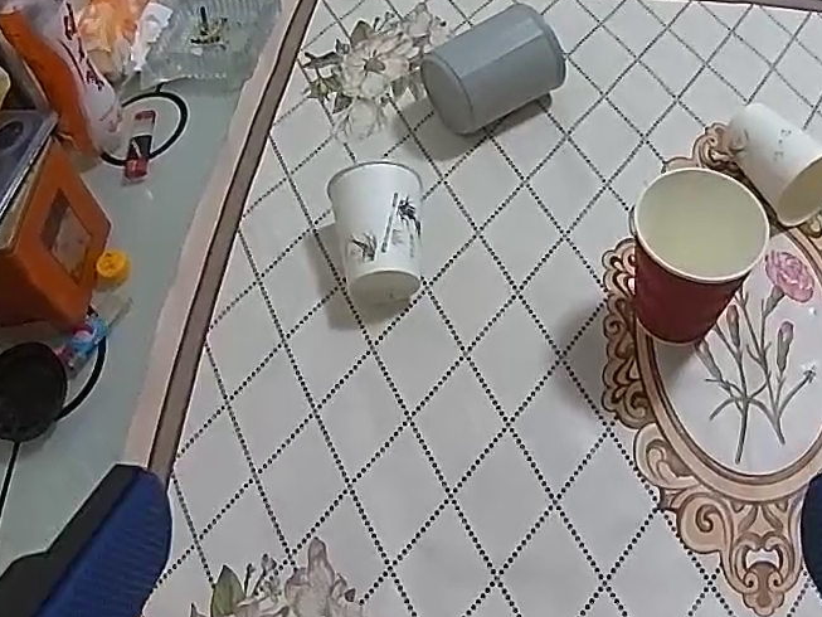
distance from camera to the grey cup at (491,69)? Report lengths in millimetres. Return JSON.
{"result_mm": 622}

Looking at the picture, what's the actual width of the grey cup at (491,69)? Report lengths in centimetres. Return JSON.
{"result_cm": 8.0}

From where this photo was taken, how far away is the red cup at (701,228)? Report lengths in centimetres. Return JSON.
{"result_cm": 47.4}

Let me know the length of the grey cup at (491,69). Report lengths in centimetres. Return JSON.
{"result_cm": 11.8}

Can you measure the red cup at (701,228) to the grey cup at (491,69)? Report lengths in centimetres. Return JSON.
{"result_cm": 23.8}

